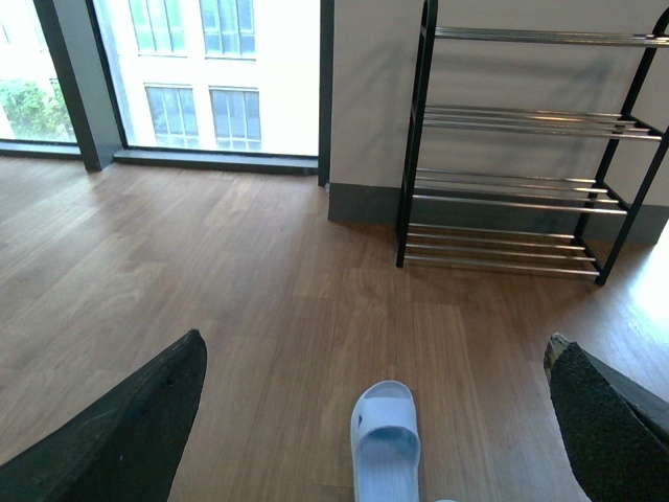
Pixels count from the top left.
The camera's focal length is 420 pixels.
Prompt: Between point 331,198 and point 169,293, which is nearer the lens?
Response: Point 169,293.

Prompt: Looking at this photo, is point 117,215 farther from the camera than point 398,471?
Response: Yes.

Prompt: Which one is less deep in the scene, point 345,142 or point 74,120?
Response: Point 345,142.

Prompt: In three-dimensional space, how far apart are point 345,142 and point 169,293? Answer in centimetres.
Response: 58.0 cm.

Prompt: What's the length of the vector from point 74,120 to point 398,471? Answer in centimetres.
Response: 164.2 cm.

